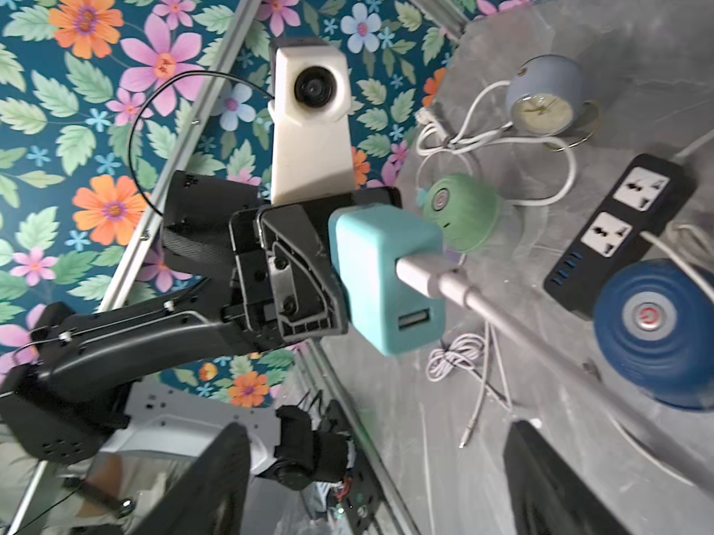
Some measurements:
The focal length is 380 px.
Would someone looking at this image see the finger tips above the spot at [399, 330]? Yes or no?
no

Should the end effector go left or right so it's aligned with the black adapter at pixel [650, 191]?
right

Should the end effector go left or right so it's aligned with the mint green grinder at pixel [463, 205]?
right

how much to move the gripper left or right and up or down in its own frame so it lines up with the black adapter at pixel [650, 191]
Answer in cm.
right 26.1 cm / down 4.2 cm

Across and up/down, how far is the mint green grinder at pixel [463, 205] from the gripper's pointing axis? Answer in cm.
right 10.9 cm / down 8.8 cm

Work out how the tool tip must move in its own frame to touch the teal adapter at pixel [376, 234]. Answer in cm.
right 0.2 cm / up 3.5 cm / forward 3.9 cm

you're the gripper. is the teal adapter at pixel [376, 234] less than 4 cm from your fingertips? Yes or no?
no

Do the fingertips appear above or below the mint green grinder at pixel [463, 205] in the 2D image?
below

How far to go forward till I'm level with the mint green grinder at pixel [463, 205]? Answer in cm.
34.1 cm

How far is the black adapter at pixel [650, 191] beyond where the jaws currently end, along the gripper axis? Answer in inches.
10.5 in

